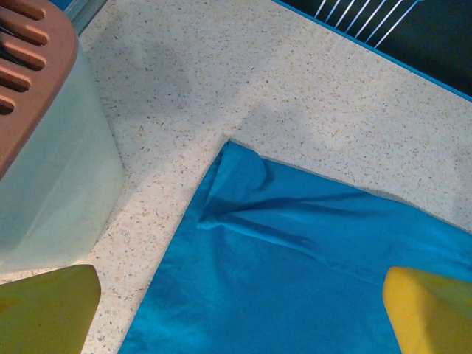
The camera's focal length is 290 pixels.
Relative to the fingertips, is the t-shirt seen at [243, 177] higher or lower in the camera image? Higher.
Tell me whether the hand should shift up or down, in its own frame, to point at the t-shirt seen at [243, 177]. Down.
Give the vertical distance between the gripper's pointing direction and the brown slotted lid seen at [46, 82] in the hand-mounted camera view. 54mm up.
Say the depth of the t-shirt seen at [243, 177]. 331mm.
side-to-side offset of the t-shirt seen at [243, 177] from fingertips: 3mm right.
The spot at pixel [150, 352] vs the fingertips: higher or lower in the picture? Lower.
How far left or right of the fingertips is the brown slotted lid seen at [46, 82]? 81mm left.
